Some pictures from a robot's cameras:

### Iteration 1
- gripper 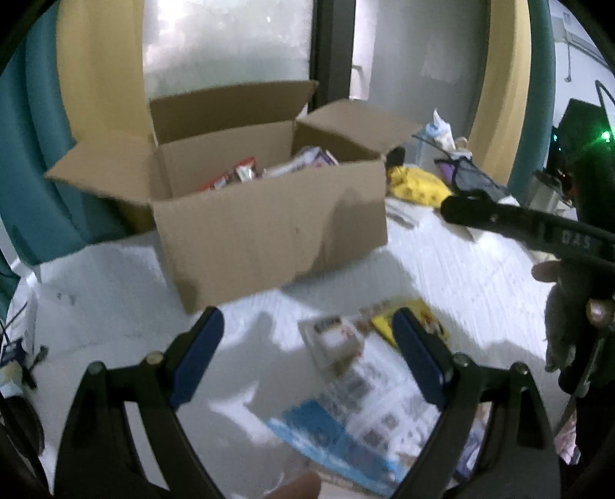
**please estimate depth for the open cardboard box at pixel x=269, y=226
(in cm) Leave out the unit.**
21.4

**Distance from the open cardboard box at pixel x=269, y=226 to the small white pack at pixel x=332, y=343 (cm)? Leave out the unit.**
12.2


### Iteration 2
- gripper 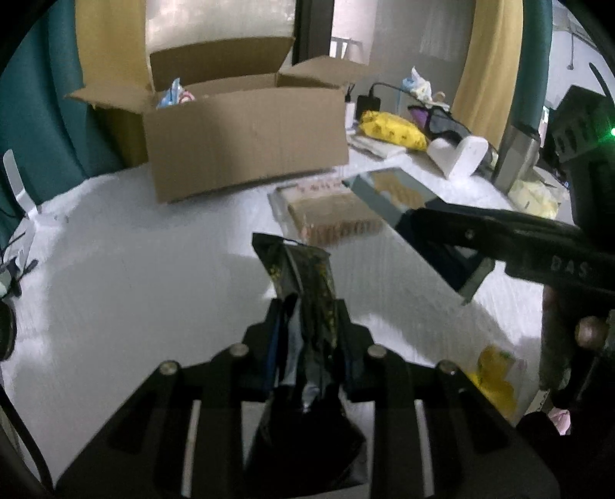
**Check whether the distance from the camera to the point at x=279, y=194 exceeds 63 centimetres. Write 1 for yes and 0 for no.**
0

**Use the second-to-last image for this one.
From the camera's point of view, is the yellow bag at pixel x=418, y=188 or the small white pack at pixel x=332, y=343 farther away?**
yellow bag

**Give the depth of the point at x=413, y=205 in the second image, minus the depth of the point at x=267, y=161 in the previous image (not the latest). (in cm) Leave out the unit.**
-29.8

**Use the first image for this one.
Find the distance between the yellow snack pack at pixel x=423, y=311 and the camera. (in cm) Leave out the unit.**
21.9

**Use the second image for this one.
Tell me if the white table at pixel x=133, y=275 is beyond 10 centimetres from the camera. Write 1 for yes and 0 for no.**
1

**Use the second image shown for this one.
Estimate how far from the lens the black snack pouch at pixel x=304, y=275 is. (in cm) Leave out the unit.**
11.0

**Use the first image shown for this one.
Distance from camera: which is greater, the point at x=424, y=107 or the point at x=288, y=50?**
point at x=424, y=107

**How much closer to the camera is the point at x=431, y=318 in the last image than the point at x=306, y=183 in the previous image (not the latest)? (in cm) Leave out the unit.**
3.6

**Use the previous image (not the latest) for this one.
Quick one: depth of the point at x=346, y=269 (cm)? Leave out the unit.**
30.0

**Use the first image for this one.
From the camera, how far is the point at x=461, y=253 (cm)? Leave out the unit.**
32.9

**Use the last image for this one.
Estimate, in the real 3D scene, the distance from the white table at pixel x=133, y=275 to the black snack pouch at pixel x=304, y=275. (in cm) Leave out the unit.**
19.0

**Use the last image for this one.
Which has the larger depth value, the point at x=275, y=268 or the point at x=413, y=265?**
point at x=413, y=265

